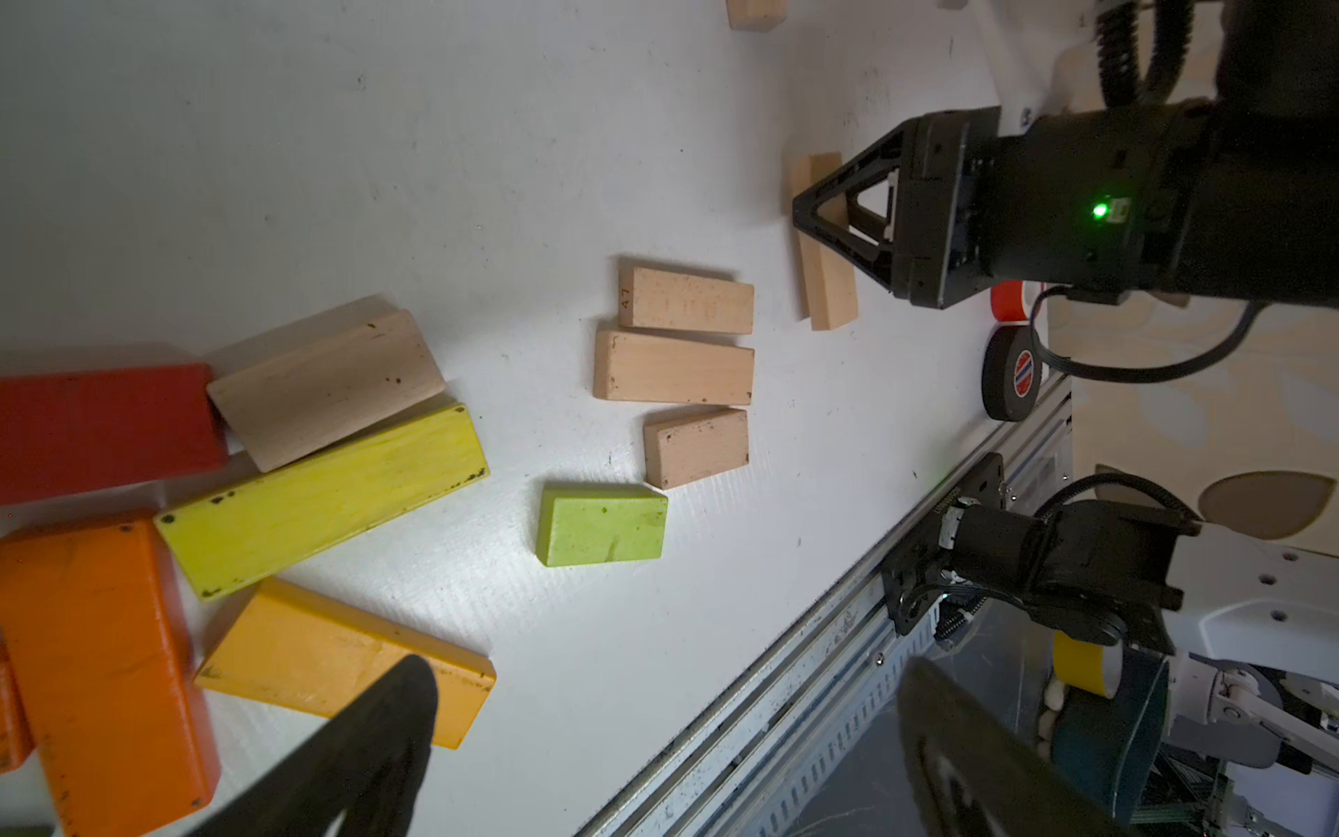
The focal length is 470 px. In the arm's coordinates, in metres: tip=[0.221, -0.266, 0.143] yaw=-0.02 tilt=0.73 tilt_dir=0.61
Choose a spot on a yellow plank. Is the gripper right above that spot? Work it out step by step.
Yellow plank: at (319, 500)
Spot straight below the gripper: (491, 528)
Gap right in the picture ≈ -0.057 m
Gap up in the picture ≈ 0.021 m
Picture right, in the arm's axes = (cos(yaw), sin(yaw)) = (cos(-0.02), sin(-0.02)) = (1.000, -0.020)
Picture up, in the arm's axes = (-sin(yaw), cos(yaw)) = (0.020, 1.000)
Move = gap right · picture right + gap up · picture up = -0.057 · (1.000, -0.020) + 0.021 · (0.020, 1.000) = (-0.057, 0.022) m
New position = tip + move = (0.221, -0.266) + (-0.057, 0.022) = (0.164, -0.244) m
Length of the move = √((-0.057)² + 0.022²) = 0.061 m
Lined up (within 0.02 m)? 0.061 ≥ 0.02, so no
